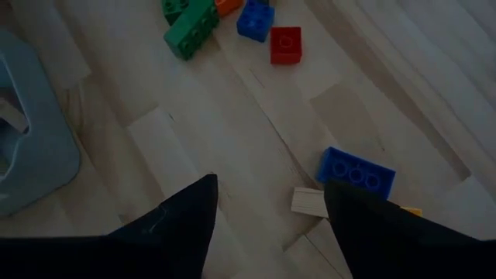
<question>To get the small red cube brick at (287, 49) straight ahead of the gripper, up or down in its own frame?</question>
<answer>up</answer>
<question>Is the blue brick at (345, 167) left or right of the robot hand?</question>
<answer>right</answer>
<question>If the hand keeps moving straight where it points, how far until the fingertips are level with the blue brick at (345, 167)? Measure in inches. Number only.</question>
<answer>4.6</answer>
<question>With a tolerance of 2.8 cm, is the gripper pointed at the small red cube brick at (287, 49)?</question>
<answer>no</answer>
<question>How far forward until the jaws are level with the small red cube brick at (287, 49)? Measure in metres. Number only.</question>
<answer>0.180</answer>
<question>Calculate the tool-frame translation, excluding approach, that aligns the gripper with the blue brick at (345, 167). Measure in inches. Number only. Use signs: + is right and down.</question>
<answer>3.1, 2.0</answer>
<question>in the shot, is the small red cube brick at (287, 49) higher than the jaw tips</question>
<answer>yes</answer>
